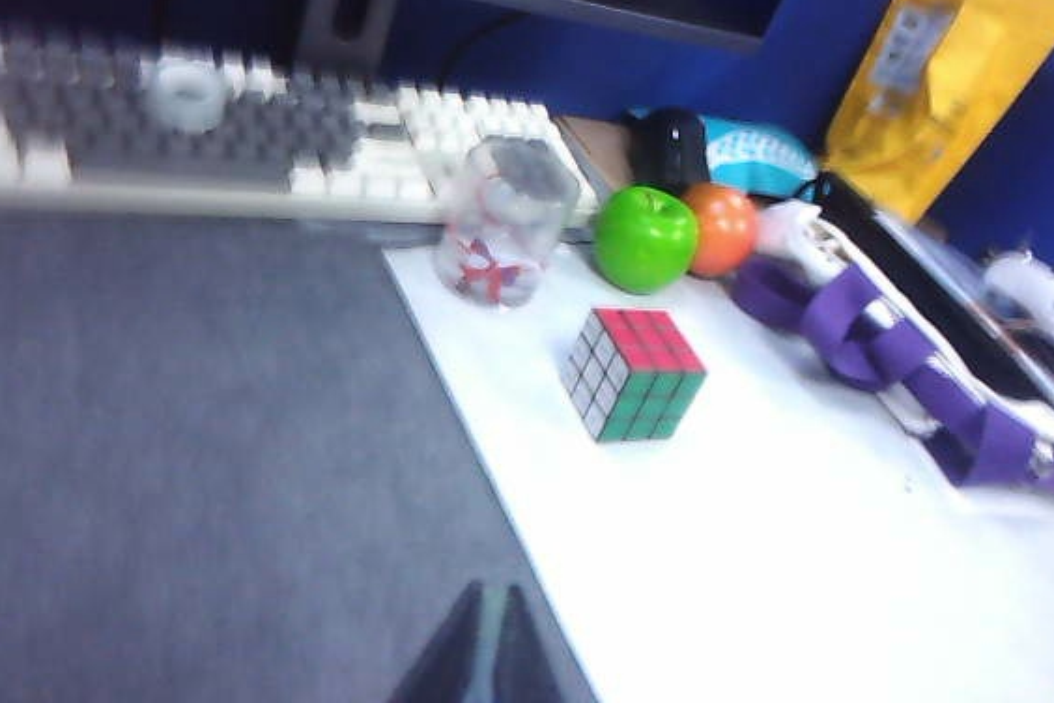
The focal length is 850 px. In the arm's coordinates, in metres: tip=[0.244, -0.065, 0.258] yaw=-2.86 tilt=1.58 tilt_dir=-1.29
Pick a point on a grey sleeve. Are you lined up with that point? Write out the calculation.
Grey sleeve: pixel (170, 460)
Going straight down, the gripper lands: below the image
Error right in the image ~ -0.107 m
Error up in the image ~ 0.210 m
Image right, in the arm's axes = (cos(yaw), sin(yaw)) = (cos(-2.86), sin(-2.86)) = (-0.961, -0.278)
Image up, in the arm's axes = (-sin(yaw), cos(yaw)) = (0.278, -0.961)
Move = error right * image right + error up * image up = -0.107 * (-0.961, -0.278) + 0.210 * (0.278, -0.961) = (0.161, -0.172) m
Goal = tip + move = (0.244, -0.065) + (0.161, -0.172) = (0.405, -0.237) m
Distance to move = sqrt(0.161**2 + (-0.172)**2) = 0.236 m
Lined up (within 0.02 m)? 0.236 >= 0.02, so no
